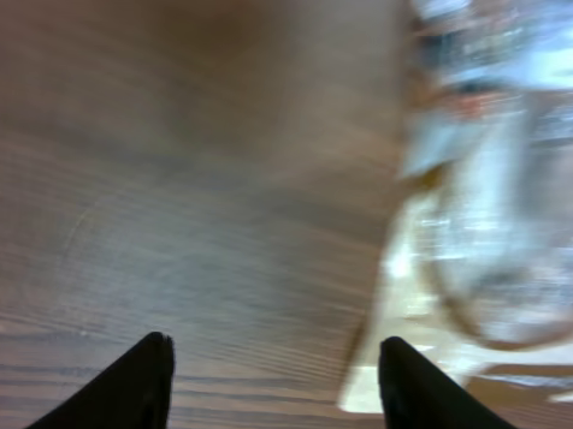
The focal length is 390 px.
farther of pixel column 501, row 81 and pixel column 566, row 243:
Pixel column 566, row 243
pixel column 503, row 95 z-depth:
14 centimetres
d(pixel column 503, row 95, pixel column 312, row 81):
7 centimetres
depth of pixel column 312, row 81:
13 centimetres
